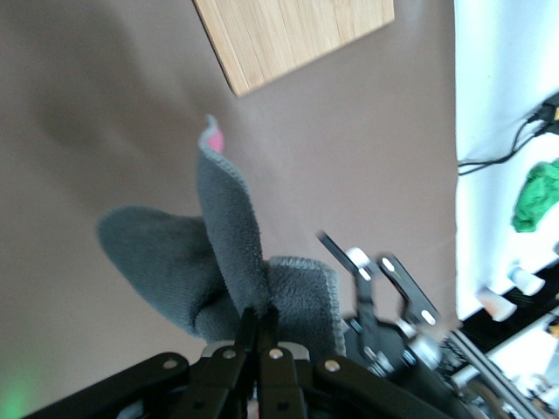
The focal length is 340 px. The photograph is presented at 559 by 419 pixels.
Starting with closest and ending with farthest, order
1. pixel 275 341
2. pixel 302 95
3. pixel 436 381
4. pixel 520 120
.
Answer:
1. pixel 275 341
2. pixel 436 381
3. pixel 302 95
4. pixel 520 120

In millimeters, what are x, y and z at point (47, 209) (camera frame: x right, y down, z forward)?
(-287, -4, 410)

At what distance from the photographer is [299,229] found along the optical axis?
1.974 ft

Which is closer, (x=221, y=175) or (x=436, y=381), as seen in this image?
(x=221, y=175)

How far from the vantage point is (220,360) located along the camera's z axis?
11.4cm

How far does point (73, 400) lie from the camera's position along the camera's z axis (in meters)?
0.10

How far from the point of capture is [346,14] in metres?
0.42

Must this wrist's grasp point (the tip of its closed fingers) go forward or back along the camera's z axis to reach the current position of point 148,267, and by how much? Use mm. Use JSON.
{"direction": "forward", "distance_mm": 21}

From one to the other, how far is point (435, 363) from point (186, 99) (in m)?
0.40

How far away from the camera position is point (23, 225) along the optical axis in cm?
40.9

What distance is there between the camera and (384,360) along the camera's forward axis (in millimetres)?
301

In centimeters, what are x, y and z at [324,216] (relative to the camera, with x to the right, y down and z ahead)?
(7.6, 0.7, 61.2)

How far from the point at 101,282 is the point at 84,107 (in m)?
0.26

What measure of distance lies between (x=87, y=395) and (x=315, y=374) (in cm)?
6.8

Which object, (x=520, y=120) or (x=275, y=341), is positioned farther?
(x=520, y=120)

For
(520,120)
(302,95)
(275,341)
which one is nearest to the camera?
(275,341)

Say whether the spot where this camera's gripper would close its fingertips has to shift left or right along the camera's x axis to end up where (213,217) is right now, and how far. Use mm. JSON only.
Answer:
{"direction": "left", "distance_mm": 22}

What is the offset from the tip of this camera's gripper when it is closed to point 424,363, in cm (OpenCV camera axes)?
(13.7, 7.2, 13.6)

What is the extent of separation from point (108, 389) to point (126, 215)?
12.2cm

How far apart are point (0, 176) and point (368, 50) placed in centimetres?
48.1

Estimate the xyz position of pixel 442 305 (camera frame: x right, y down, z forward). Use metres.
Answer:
(0.487, 0.282, 1.024)

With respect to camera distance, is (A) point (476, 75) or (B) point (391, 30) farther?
(A) point (476, 75)

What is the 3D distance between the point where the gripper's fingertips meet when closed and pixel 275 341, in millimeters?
36

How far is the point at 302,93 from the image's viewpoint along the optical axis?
46.6 centimetres

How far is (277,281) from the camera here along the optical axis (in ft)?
0.50

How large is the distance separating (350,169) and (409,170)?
0.14 metres

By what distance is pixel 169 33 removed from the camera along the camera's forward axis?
36.5 cm
